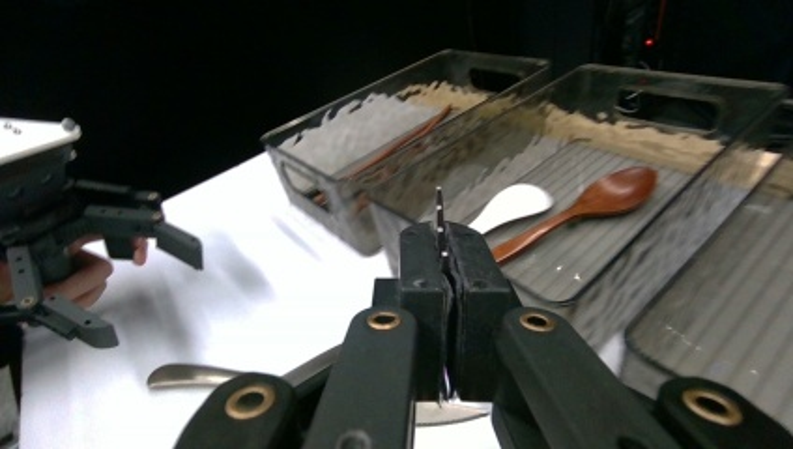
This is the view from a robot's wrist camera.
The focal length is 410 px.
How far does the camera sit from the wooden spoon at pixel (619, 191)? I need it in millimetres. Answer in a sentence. The estimated depth of the wooden spoon at pixel (619, 191) from the camera is 309 mm.
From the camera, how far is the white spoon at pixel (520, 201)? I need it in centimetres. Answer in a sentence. From the viewpoint of this photo, the white spoon at pixel (520, 201) is 33.3 cm away.
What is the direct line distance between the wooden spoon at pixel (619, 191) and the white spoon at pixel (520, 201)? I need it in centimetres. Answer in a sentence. In the real scene, the wooden spoon at pixel (619, 191) and the white spoon at pixel (520, 201) are separated by 7.3 cm, point to point.
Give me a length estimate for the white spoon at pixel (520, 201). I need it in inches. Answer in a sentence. In real life, the white spoon at pixel (520, 201) is about 2.4 in long.
